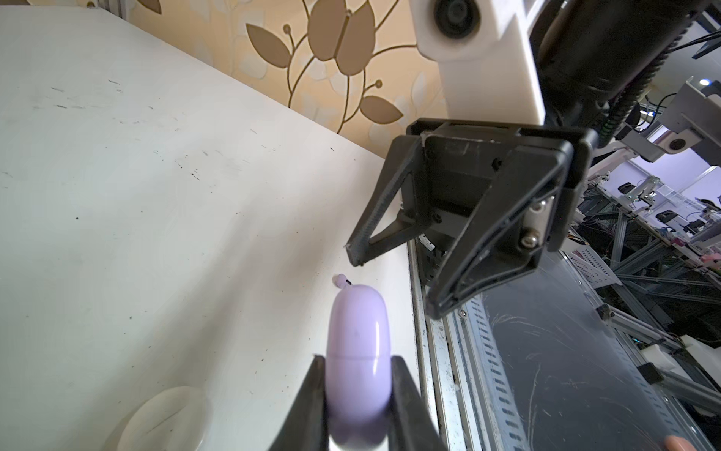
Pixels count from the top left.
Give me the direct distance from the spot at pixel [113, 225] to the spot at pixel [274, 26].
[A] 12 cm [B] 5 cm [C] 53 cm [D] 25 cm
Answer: [C]
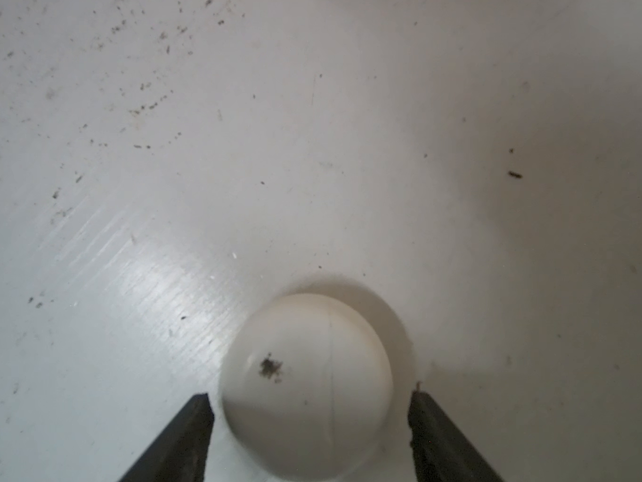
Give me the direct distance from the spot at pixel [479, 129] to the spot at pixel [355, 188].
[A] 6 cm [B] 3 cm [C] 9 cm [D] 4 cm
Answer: [D]
